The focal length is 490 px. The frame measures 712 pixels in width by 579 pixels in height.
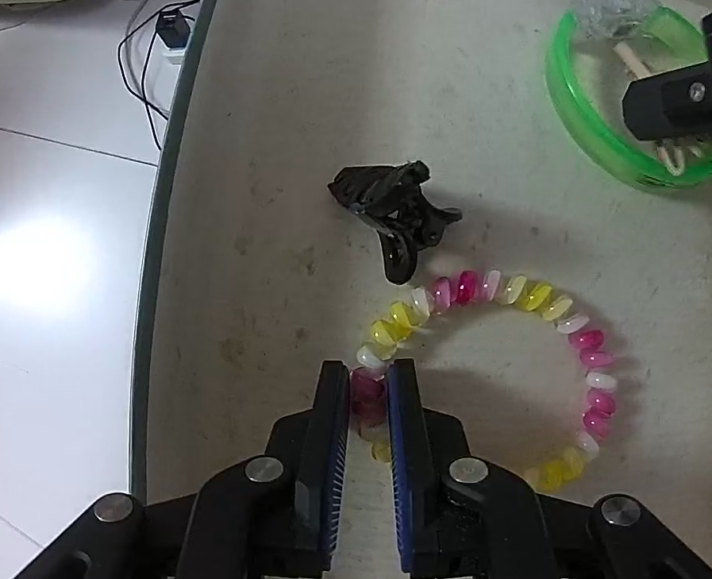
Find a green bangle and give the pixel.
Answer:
[584, 112]

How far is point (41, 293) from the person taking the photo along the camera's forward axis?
0.755m

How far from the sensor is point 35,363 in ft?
2.433

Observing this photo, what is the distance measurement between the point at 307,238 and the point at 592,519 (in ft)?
0.344

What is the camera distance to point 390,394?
110mm

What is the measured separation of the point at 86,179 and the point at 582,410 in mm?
879

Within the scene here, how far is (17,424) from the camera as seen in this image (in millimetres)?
732

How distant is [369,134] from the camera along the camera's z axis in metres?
0.144

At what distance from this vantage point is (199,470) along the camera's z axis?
0.433ft

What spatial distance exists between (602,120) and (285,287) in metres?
0.108

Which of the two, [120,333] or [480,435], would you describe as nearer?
[480,435]

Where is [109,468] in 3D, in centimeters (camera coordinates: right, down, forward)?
(-41.4, 30.7, 71.2)

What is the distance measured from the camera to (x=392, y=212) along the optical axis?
0.119 meters

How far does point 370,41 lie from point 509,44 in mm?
48

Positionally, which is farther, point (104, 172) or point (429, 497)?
point (104, 172)

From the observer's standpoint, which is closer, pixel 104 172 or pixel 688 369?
pixel 688 369

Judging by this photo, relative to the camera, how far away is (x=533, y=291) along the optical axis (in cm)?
13.1

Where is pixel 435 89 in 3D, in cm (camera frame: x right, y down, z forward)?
(2.5, -6.4, 14.6)
